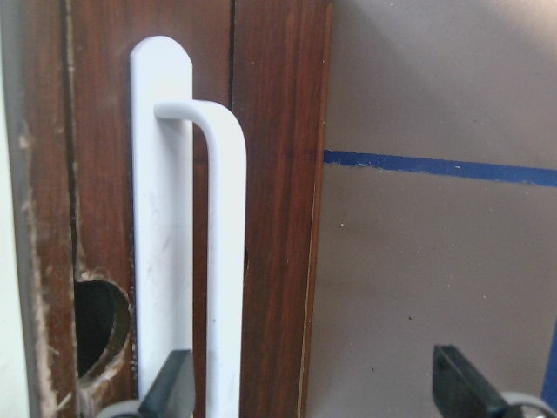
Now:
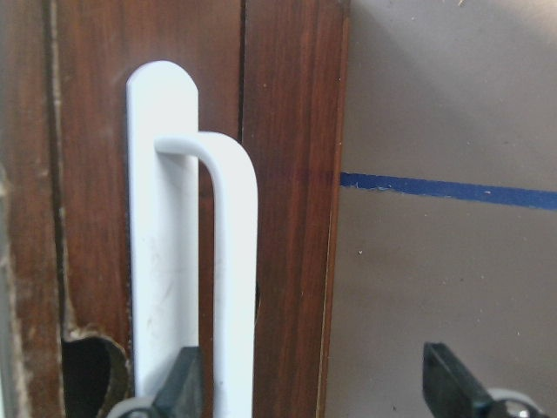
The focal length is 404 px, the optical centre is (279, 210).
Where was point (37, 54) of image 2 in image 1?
[54, 25]
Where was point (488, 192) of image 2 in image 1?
[458, 167]
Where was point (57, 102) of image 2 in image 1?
[71, 68]
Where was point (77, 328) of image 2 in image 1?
[87, 271]
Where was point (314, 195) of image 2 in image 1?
[299, 169]
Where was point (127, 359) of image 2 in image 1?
[130, 303]
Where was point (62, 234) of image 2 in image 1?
[74, 185]
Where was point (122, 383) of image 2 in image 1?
[124, 326]
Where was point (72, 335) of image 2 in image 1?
[83, 276]
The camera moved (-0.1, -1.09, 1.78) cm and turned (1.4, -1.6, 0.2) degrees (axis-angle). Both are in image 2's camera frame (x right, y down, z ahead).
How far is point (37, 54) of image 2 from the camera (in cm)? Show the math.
In image 1: (54, 25)
Lens distortion: small
Corrected for the turn = (54, 25) rotated by (-1.4, 1.6, -0.2) degrees = (70, 40)
Shift in x = 70 - 37 = 33 px
Pixels from centre = 70 - 279 = -209 px
Depth = (focal length × move right - pixels from centre × move ahead) / shift = (404 × (-0.1) - (-209) × 1.78) / 33 = (-40.4 - (-372.02)) / 33 = 331.62 / 33 = 10.0 cm
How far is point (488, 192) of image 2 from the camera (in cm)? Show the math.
In image 1: (458, 167)
Lens distortion: small
Corrected for the turn = (458, 167) rotated by (-1.4, 1.6, -0.2) degrees = (471, 176)
Shift in x = 471 - 488 = -17 px
Pixels from centre = 471 - 279 = 192 px
Depth = (focal length × move right - pixels from centre × move ahead) / shift = (404 × (-0.1) - 192 × 1.78) / (-17) = (-40.4 - 341.76) / (-17) = -382.16 / (-17) = 22.5 cm
